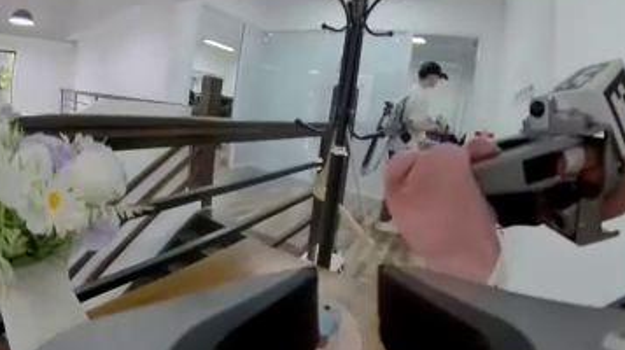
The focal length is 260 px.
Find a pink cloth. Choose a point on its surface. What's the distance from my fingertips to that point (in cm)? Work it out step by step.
Where the fingertips would meet: at (359, 260), depth ≈ 11.0 cm
Pink cloth: at (438, 209), depth ≈ 18.1 cm
Ahead = object depth - fingertip depth = 18.1 - 11.0 = 7.1 cm
Right of the fingertips ≈ 6.3 cm
Down from the fingertips ≈ -0.3 cm
Distance = √(ahead² + right² + down²) = √(7.1² + 6.3² + (-0.3)²) = 9.5 cm
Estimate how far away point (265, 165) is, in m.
4.180
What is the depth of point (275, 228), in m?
2.350
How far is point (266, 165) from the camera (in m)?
4.164
